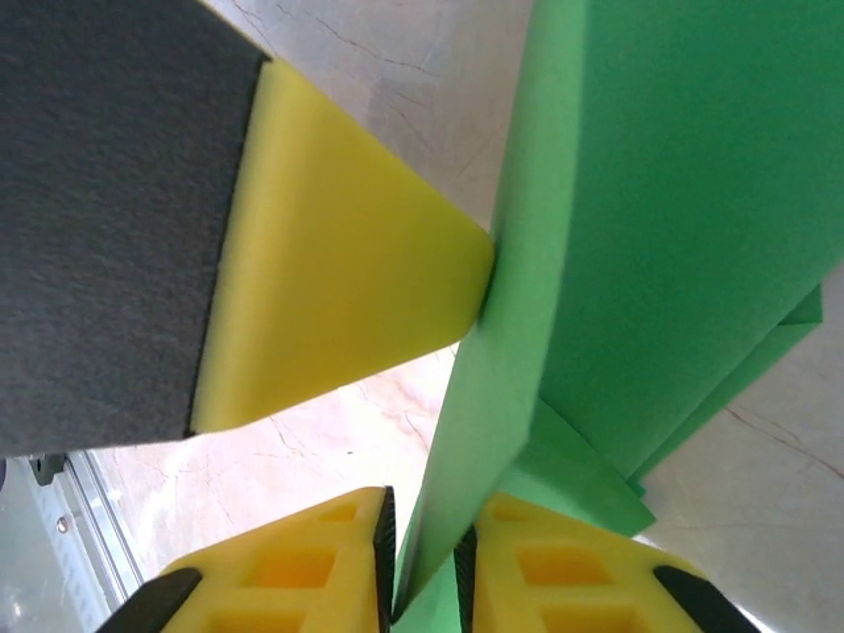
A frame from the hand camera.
Depth-wise, along the approach, the green sheet at (x=673, y=170) lies in front of the fingers by 0.7 inches.
Relative to the jaws, the side-to-side position of the green sheet at (x=673, y=170) is 1.6 inches right.
In image space, the end effector points at the green sheet at (x=673, y=170) after moving up.
